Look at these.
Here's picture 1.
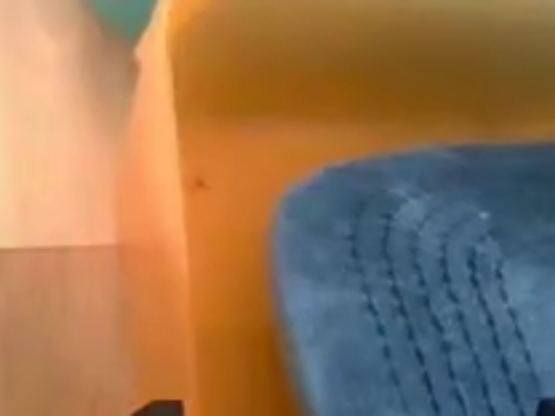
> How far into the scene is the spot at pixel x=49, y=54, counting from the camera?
20.5 cm
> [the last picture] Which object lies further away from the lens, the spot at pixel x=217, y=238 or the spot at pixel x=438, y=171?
the spot at pixel x=217, y=238
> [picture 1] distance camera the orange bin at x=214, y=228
19.5 cm
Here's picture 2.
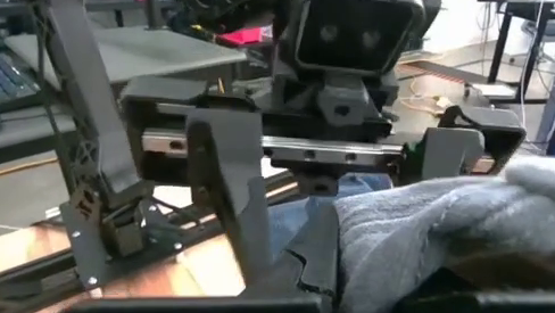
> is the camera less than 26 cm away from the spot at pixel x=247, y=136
yes
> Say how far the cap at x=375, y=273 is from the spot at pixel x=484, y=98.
384.5 cm
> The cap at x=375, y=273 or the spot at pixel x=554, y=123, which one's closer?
the cap at x=375, y=273
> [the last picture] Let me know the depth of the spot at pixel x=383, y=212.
8.8 cm
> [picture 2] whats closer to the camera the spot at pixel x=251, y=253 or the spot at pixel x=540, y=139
the spot at pixel x=251, y=253
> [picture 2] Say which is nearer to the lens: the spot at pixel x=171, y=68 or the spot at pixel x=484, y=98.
the spot at pixel x=171, y=68
